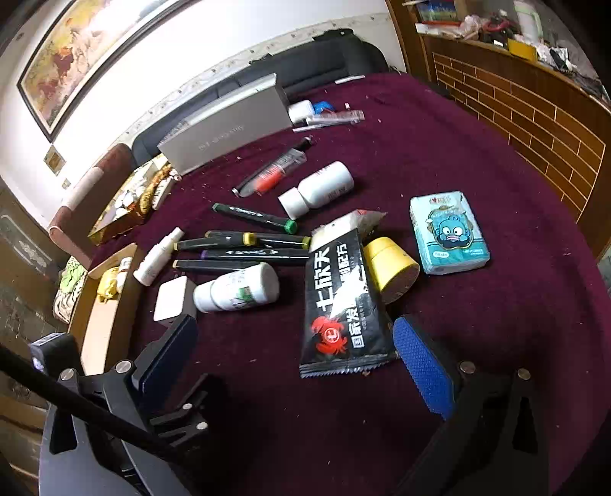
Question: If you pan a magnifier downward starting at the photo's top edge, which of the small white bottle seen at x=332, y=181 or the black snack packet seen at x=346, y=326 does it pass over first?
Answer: the small white bottle

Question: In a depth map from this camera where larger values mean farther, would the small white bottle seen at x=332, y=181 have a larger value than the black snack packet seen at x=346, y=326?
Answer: yes

